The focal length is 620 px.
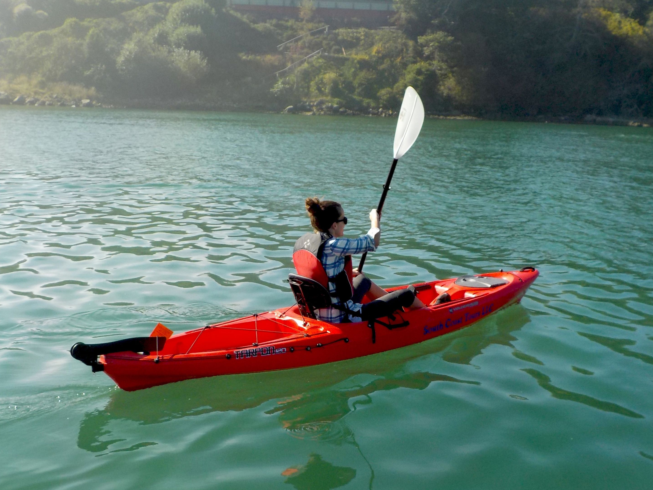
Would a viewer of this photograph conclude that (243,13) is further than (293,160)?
Yes

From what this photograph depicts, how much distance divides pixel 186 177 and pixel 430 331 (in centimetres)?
1200

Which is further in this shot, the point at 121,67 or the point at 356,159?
the point at 121,67

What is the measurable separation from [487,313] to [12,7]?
257 feet

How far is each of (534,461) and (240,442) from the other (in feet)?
7.12

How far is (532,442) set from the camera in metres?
4.69

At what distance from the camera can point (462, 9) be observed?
56.3 meters

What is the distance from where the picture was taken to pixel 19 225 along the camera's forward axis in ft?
36.5

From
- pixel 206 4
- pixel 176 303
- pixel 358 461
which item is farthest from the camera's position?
pixel 206 4

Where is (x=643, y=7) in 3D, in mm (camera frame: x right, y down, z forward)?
(30030, -22463, 57288)

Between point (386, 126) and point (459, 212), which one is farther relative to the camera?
point (386, 126)

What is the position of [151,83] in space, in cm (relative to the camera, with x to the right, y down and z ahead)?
(-1649, -1524, 5908)

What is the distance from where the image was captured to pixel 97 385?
5.47 m

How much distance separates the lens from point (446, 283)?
7.47 m

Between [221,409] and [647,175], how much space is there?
60.7 feet

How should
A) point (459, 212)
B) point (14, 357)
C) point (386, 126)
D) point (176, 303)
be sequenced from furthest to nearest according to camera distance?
point (386, 126)
point (459, 212)
point (176, 303)
point (14, 357)

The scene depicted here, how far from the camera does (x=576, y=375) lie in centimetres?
582

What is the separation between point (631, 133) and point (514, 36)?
21919 millimetres

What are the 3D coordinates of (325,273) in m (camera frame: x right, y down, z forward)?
(-0.01, 0.27, 5.71)

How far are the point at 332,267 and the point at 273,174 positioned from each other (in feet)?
42.4

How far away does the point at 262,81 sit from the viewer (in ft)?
197

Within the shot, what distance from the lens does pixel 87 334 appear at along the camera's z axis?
256 inches

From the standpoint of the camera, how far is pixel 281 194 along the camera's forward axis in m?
15.0
